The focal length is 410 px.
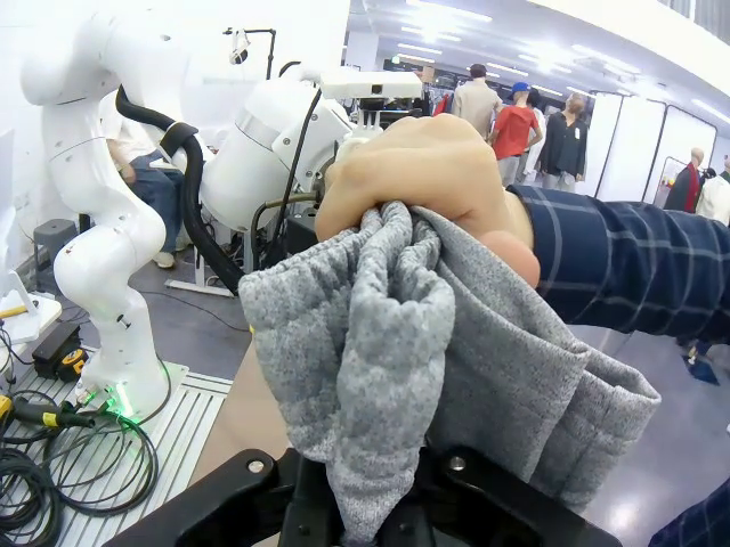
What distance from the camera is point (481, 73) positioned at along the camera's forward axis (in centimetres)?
354.5

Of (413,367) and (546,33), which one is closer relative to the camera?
(413,367)

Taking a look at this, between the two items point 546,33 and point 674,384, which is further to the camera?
point 546,33

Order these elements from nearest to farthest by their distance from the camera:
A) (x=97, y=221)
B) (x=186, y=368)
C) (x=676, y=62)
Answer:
(x=97, y=221) < (x=186, y=368) < (x=676, y=62)

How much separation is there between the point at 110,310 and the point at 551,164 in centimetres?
420.9

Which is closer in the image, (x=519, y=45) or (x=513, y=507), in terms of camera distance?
(x=513, y=507)

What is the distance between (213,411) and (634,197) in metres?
5.307

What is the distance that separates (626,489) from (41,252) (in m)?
3.619

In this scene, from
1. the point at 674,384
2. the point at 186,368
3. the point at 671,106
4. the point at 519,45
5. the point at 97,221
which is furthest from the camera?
the point at 519,45

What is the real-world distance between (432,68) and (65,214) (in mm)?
5214

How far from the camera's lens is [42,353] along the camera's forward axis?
2.349ft

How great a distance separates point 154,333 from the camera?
2.078 meters

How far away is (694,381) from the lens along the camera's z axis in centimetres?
227.2

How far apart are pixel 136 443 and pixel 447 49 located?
258.65 inches

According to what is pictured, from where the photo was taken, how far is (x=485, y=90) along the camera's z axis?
355.9 cm

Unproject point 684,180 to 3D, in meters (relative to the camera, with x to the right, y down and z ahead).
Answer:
(3.033, -1.024, 3.010)

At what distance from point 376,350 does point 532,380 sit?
0.137 feet

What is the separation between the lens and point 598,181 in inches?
200.30

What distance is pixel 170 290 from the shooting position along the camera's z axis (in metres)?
2.475

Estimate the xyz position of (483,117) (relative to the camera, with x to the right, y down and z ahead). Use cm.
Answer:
(111.9, -162.1, 361.6)

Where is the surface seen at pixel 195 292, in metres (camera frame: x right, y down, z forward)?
(-1.081, 0.025, 2.500)

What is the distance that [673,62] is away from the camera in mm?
3064

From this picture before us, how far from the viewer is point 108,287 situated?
56.4 centimetres
